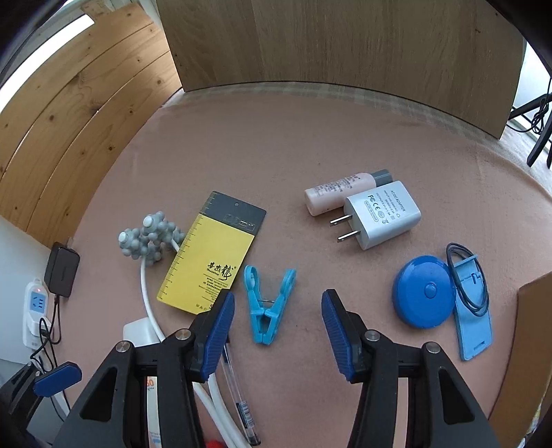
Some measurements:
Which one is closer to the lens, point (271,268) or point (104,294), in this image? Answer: point (271,268)
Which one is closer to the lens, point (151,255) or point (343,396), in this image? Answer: point (343,396)
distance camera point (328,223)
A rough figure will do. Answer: 14 centimeters
